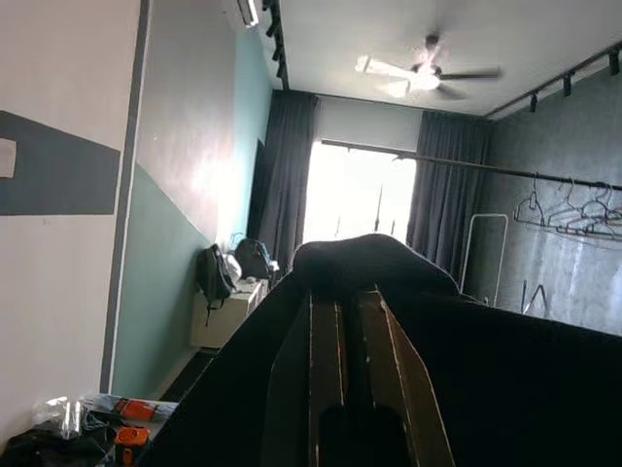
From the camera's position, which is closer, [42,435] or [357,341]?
[357,341]

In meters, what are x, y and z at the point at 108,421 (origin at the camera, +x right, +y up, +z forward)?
(-0.602, -0.552, 1.149)

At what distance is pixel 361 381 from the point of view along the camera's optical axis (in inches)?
2.70

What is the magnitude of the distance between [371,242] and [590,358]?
66 millimetres

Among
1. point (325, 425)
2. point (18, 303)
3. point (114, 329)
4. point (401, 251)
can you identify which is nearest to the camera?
point (325, 425)

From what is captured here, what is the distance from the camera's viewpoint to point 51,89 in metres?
0.990

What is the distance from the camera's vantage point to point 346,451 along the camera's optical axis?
63 millimetres

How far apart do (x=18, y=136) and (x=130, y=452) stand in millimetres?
833

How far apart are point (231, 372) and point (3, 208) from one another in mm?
1033

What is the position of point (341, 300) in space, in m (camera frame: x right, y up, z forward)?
(0.006, -0.015, 0.088)

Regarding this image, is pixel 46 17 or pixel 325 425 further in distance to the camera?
pixel 46 17

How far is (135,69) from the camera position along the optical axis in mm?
1424

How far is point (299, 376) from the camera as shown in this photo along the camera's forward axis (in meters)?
0.068

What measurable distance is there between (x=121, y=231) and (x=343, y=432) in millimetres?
1513

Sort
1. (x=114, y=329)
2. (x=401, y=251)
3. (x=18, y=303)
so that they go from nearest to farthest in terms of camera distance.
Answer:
(x=401, y=251)
(x=18, y=303)
(x=114, y=329)

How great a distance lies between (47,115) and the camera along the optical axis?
98.4 cm

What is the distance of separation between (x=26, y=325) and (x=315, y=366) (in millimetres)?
1187

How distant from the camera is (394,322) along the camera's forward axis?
0.259ft

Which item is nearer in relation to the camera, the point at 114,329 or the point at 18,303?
the point at 18,303

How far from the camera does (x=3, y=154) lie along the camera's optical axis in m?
0.865

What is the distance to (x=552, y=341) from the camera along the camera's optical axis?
0.344 feet

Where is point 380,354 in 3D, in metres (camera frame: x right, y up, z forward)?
(0.012, -0.022, 0.071)

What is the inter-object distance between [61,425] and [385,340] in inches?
49.12
